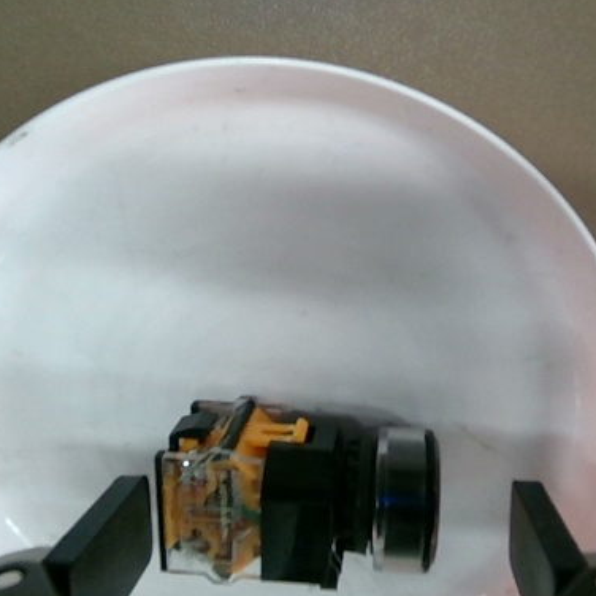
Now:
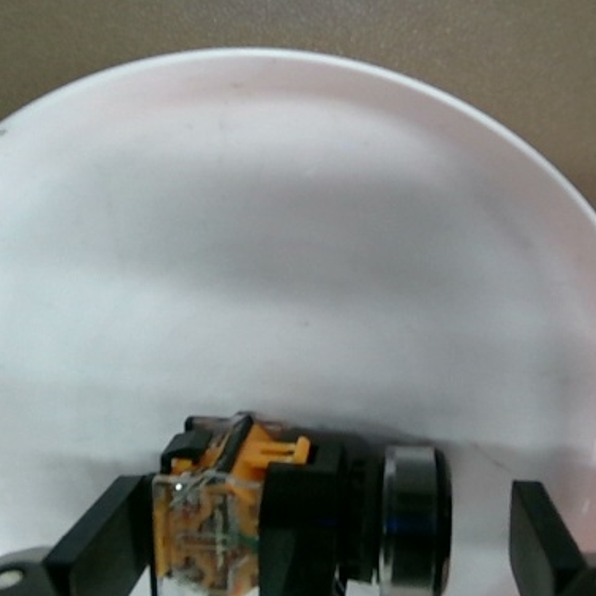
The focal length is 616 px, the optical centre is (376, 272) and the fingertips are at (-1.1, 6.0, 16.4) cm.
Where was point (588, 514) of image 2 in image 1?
[569, 491]
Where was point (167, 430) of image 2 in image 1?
[174, 413]
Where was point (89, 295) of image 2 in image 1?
[102, 287]
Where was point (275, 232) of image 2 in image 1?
[275, 228]
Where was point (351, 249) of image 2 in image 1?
[346, 244]
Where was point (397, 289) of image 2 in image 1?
[389, 281]
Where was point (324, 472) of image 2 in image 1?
[321, 450]
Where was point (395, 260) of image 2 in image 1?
[387, 254]
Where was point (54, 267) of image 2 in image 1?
[69, 260]
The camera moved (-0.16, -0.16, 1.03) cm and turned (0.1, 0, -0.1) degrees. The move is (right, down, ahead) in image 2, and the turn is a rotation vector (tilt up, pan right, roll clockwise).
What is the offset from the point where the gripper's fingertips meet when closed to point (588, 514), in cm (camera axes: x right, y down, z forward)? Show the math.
Same point in image 1: (569, 491)
Lens distortion: small
Corrected for the turn = (569, 491) rotated by (-0.1, 0, 0.1) degrees = (569, 493)
Shift in y = 493 − 514 = -21 px
Pixels from centre = 493 − 272 = 221 px
Depth = (focal length × move down − pixels from centre × move ahead) / shift = (616 × (-0.16) − 221 × 1.03) / (-21) = (-98.56 − 227.63) / (-21) = -326.19 / (-21) = 15.5 cm
Right of the camera = (x − centre x) × depth / focal length = (588 − 376) × 15.5 / 616 = 5.3 cm
Down from the camera = (y − centre y) × depth / focal length = (514 − 272) × 15.5 / 616 = 6.1 cm
From the fingertips = (right, down, depth) − fingertips = (5.3, 6.1, 15.5) − (-1.1, 6.0, 16.4) = (6.4, 0.1, -0.9) cm
Between the fingers? no
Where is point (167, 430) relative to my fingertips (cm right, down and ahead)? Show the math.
Same point in image 1: (174, 413)
Lens distortion: small
Corrected for the turn = (174, 413) rotated by (-0.1, 0, 0.1) degrees = (174, 414)
Shift in y = 414 − 430 = -16 px
Pixels from centre = 414 − 272 = 142 px
Depth = (focal length × move down − pixels from centre × move ahead) / shift = (616 × (-0.16) − 142 × 1.03) / (-16) = (-98.56 − 146.26) / (-16) = -244.82 / (-16) = 15.3 cm
Right of the camera = (x − centre x) × depth / focal length = (167 − 376) × 15.3 / 616 = -5.2 cm
Down from the camera = (y − centre y) × depth / focal length = (430 − 272) × 15.3 / 616 = 3.9 cm
From the fingertips = (right, down, depth) − fingertips = (-5.2, 3.9, 15.3) − (-1.1, 6.0, 16.4) = (-4.1, -2.1, -1.1) cm
Between the fingers? no
